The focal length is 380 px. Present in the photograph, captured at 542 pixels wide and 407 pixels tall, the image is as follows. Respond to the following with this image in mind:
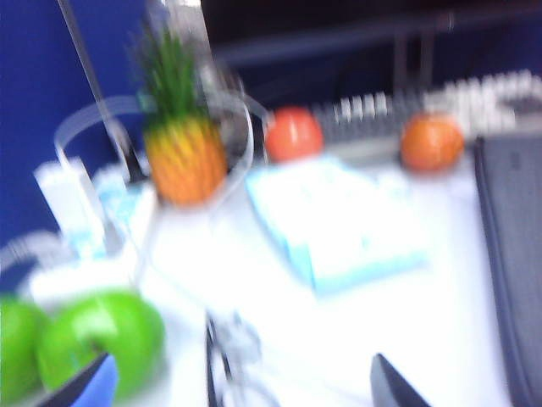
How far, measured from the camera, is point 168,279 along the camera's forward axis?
39.2 cm

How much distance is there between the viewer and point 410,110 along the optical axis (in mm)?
582

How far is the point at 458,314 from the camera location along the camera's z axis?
30.0 cm

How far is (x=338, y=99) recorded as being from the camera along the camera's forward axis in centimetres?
69.0

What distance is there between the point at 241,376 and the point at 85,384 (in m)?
0.217

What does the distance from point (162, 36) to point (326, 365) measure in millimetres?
389

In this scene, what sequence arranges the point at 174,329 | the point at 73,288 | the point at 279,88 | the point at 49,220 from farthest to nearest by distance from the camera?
the point at 279,88, the point at 49,220, the point at 73,288, the point at 174,329

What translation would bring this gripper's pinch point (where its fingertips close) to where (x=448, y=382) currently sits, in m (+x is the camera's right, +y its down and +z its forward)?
(0.122, 0.080, 0.160)

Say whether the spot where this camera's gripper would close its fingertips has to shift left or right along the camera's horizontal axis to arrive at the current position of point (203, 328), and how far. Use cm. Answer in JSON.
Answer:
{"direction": "left", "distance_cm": 5.4}

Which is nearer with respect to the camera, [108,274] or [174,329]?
[174,329]

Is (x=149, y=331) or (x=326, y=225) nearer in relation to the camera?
(x=149, y=331)

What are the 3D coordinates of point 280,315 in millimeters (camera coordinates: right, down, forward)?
(2, 95, 327)

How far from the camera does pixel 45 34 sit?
523 millimetres

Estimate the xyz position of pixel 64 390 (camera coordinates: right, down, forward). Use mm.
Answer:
(-44, 38, 80)

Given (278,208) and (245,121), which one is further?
(245,121)

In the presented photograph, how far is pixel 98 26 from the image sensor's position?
0.604 metres

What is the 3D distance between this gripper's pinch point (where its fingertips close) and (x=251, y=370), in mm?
208

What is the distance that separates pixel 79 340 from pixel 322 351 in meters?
0.168

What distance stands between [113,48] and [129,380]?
1.788ft

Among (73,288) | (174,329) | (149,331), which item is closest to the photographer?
(149,331)

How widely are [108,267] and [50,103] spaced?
0.873 ft

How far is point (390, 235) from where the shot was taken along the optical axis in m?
0.343

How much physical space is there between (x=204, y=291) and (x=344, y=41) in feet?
1.195

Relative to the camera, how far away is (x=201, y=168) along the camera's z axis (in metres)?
0.484

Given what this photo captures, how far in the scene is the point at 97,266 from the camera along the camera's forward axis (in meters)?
0.374

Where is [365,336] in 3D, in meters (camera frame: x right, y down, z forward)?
(0.067, 0.101, 0.297)

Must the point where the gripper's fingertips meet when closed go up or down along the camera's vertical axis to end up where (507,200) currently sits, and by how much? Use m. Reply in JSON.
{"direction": "up", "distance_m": 0.042}
